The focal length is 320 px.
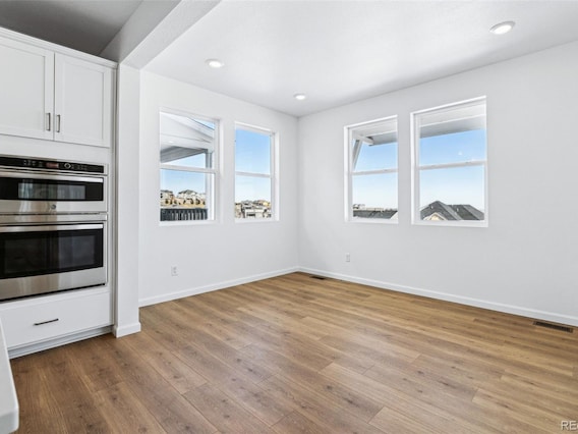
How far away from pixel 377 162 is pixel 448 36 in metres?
1.99

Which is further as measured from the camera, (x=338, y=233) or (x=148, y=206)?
(x=338, y=233)

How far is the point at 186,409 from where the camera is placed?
185 cm

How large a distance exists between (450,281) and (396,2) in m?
3.02

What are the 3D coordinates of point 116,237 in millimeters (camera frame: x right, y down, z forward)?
(-1538, 188, 2894)

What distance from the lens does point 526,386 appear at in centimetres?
197

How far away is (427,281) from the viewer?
3.97 m

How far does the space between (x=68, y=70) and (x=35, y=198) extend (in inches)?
41.9

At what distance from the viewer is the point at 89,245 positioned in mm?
2768

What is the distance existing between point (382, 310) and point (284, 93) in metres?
3.10

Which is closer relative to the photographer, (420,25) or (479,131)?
(420,25)

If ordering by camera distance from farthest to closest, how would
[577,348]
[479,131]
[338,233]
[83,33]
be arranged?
[338,233]
[479,131]
[83,33]
[577,348]

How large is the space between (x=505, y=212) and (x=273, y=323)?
9.03 ft

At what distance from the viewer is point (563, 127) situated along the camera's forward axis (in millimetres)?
2979

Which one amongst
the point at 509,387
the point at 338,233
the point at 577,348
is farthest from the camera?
the point at 338,233

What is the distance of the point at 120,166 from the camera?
289 centimetres

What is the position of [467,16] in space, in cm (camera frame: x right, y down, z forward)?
(149, -166, 257)

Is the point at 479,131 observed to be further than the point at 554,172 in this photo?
Yes

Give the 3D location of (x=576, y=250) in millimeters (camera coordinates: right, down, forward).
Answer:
(2761, 319, 2927)

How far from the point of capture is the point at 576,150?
2910 mm

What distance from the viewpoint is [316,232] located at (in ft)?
17.4

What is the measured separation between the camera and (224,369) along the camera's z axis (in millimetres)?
2293

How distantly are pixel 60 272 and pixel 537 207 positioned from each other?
4.45m
